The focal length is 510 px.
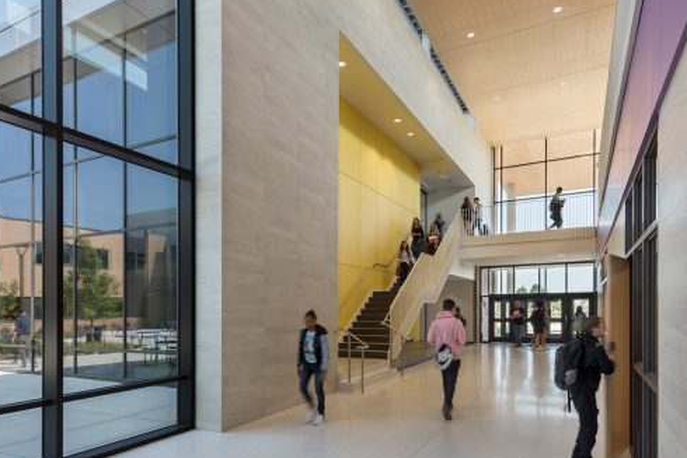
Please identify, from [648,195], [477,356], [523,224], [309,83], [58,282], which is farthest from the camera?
[523,224]

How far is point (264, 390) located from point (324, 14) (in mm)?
7055

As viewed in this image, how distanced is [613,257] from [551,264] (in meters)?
16.9

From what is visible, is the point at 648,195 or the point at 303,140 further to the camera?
the point at 303,140

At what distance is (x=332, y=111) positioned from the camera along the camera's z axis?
10178mm

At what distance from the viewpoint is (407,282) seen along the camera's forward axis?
43.7 ft

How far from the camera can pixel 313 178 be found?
939cm

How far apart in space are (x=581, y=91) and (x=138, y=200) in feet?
55.0

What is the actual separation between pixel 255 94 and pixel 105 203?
276 cm

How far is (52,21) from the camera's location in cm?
561

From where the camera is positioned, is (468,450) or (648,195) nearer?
(648,195)

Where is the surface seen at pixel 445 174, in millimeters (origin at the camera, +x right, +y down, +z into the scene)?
(4192, -2287, 21145)

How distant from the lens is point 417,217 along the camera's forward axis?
19226mm

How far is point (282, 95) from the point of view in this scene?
860 centimetres

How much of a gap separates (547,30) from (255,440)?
516 inches

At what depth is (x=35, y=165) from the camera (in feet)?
32.1

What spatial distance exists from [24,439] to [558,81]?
58.4ft

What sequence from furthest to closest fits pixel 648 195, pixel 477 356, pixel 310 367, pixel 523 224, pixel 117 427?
pixel 523 224, pixel 477 356, pixel 310 367, pixel 117 427, pixel 648 195

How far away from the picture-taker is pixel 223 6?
731 centimetres

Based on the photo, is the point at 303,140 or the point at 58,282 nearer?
the point at 58,282

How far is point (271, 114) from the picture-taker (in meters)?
8.28

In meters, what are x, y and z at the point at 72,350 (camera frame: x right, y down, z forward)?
(-3.37, 1.51, 6.41)

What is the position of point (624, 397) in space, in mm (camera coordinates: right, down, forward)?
(3210, 1912, 5977)
